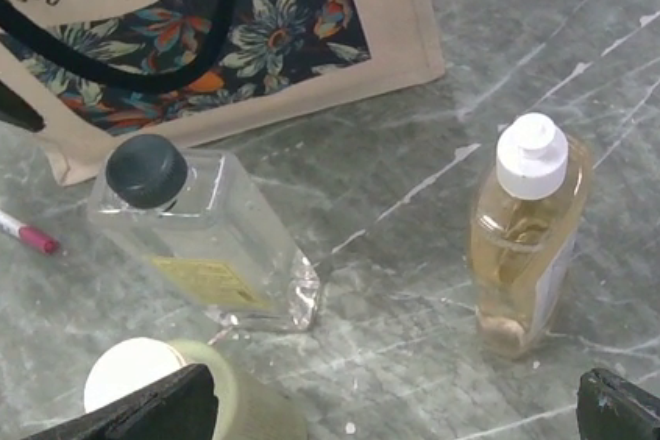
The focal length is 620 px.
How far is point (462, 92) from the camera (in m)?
0.50
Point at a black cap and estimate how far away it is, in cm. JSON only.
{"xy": [145, 169], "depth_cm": 28.8}
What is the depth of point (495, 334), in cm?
38.0
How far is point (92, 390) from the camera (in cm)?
27.4
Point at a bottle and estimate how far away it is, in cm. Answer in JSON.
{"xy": [191, 214], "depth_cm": 29.8}
